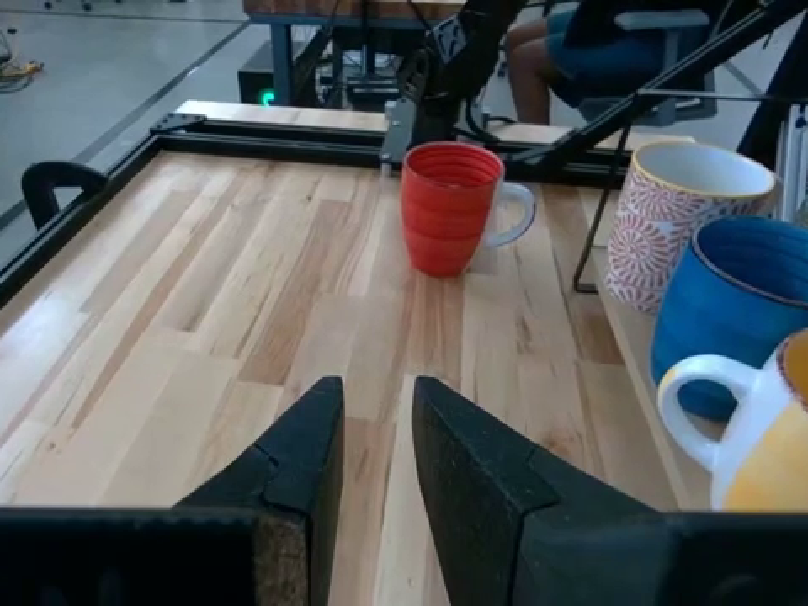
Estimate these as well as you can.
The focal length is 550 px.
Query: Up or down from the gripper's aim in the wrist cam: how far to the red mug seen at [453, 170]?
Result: 0.2 cm up
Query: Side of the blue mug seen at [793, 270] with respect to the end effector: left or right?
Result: right
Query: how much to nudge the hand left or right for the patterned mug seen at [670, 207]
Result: 21.0 cm to the right
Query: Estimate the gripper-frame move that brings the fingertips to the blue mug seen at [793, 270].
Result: 25.6 cm to the right; 3.1 cm down; 20.8 cm forward
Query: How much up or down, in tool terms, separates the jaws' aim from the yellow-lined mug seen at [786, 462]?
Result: 8.1 cm down
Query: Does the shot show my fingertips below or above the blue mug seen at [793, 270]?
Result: below
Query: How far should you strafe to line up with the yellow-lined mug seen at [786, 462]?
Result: 17.6 cm to the right
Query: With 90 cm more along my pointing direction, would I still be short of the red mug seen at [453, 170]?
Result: no
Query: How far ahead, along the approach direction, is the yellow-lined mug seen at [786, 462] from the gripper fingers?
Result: 9.2 cm
